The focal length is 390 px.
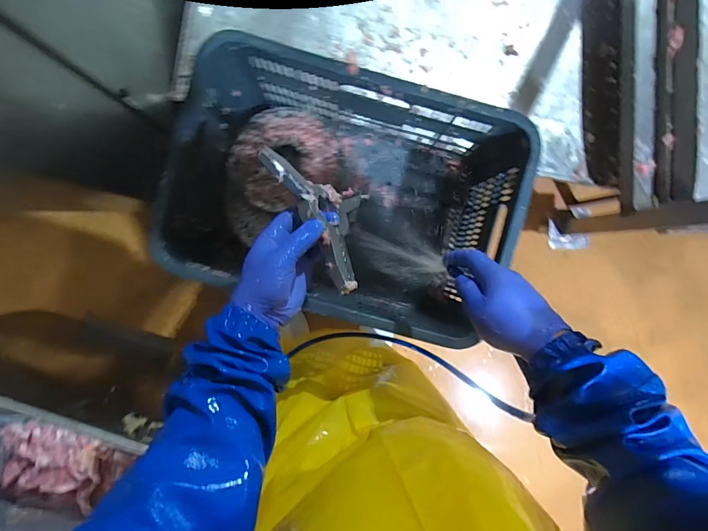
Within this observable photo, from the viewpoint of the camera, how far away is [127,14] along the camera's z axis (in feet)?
2.684

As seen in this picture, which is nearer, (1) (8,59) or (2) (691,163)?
(1) (8,59)

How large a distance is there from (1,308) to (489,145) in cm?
166.5

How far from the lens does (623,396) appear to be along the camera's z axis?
1.081 feet

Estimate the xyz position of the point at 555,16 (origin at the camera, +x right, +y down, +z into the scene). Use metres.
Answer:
(0.517, -0.638, 1.006)

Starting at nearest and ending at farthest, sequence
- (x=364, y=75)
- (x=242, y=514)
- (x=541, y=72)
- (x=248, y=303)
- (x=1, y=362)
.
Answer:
1. (x=242, y=514)
2. (x=248, y=303)
3. (x=364, y=75)
4. (x=1, y=362)
5. (x=541, y=72)

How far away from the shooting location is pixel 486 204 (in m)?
0.708

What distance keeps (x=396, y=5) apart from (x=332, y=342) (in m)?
0.890

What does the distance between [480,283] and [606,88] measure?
937mm

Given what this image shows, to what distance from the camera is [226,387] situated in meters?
0.363

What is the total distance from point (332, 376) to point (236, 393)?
0.446 metres

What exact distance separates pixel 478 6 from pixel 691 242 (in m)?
1.080

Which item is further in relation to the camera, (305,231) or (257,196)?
(257,196)

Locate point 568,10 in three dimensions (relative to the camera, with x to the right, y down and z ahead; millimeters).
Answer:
(550, -654, 1005)

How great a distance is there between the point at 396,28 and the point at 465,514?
1080 mm

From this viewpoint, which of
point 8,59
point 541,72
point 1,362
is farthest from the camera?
point 541,72

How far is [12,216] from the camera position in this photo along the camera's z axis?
4.714 feet

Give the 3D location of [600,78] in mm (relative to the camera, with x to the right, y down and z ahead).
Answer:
(650, -493, 1036)

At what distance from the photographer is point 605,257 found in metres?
1.285

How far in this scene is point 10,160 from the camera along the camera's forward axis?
2.240ft

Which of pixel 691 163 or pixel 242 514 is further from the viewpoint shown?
pixel 691 163

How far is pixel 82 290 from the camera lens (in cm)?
132.7

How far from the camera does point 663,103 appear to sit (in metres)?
0.864
